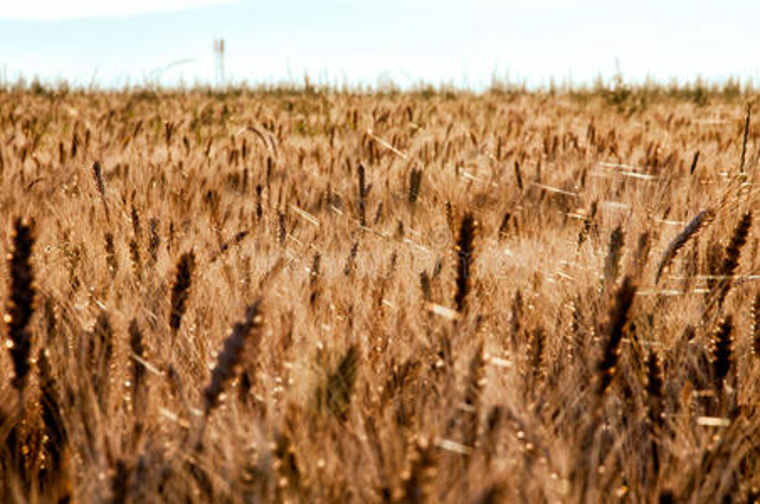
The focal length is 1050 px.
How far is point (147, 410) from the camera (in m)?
0.57
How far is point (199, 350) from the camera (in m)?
0.67
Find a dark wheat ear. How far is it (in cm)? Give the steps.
Position in the image: (21, 303)
Endpoints: (19, 405), (21, 220)
Size in the image = √((21 − 19)² + (405 − 220)²) = 185 px
Physical size ≈ 9.0 cm
Depth = focal length × physical size / size in the image = 1050 × 9.0 / 185 = 51.1 cm
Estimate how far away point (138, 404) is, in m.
0.57
